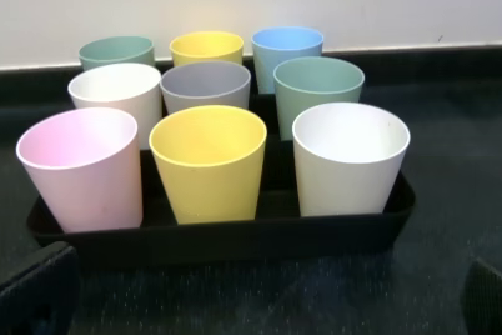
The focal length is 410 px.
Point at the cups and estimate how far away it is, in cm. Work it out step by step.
Position in the image: (209, 145)
Edges: (208, 105), (208, 223)
Size in pixels = 223 - 105 = 118 px
True size ≈ 8.5 cm
Distance from the camera = focal length · true size / size in pixels = 410 · 8.5 / 118 = 29.5 cm
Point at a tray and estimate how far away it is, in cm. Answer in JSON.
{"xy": [221, 238], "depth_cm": 26.8}
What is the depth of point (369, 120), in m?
0.28
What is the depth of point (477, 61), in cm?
50.6
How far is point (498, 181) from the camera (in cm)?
35.4
